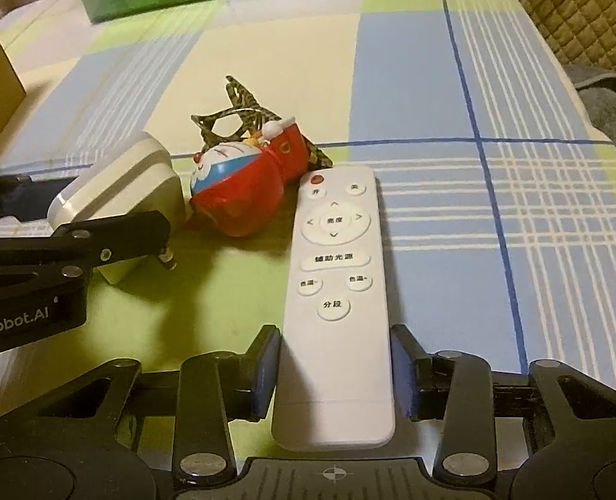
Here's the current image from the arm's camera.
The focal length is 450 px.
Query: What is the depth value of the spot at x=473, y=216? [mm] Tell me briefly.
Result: I'd say 210 millimeters.
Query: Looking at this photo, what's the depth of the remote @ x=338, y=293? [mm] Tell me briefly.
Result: Depth: 151 millimeters.
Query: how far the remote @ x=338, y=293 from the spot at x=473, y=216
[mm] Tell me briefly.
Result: Around 97 millimeters, point to point.
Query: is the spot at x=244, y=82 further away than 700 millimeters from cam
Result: No.
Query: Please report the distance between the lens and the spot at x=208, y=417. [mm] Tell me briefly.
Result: It's roughly 72 millimeters from the lens.
